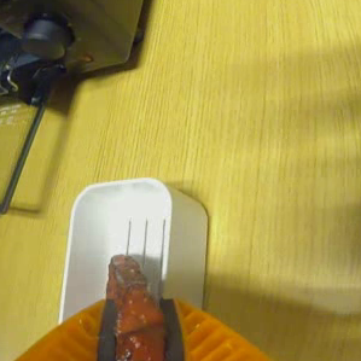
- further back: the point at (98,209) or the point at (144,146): The point at (144,146).
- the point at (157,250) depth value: 9.1 inches.
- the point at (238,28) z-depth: 10.6 inches.
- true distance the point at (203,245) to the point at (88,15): 7.7 inches.
